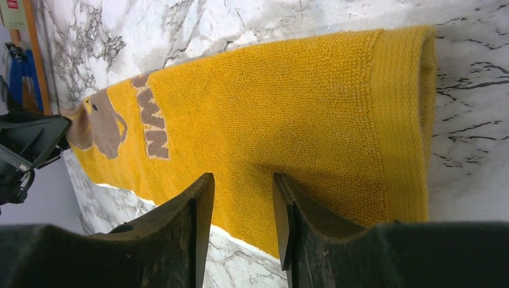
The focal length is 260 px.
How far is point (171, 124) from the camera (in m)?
0.215
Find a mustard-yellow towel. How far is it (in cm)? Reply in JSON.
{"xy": [308, 108], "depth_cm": 11.9}
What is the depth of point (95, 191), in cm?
51.8
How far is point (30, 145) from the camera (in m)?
0.372
